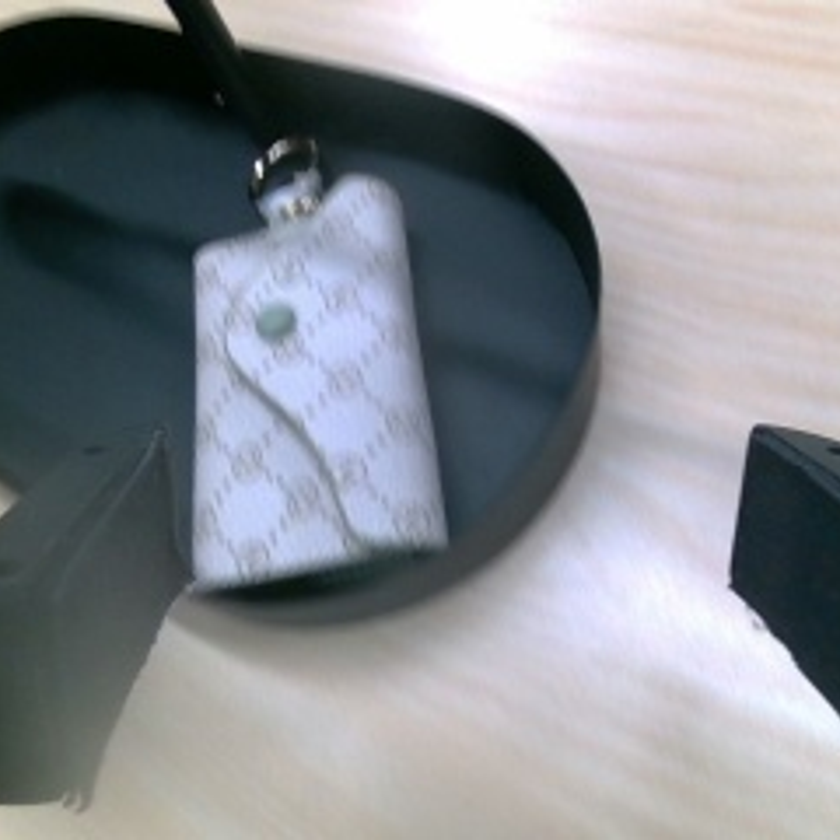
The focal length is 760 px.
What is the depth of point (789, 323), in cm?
18.9
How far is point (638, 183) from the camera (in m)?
0.218
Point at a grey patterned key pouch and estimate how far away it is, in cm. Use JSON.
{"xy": [313, 460], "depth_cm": 17.5}
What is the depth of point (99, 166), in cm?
28.4
